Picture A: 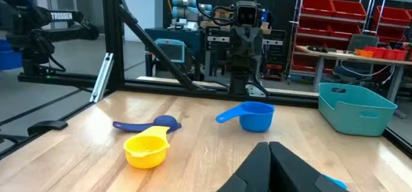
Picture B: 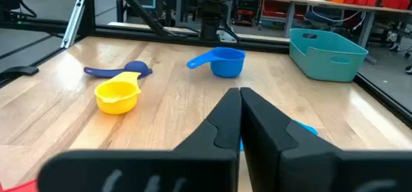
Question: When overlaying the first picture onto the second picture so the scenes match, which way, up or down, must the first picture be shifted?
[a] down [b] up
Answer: b

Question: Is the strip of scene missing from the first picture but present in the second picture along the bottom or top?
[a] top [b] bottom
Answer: b

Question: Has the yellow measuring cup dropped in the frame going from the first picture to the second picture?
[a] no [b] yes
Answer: a

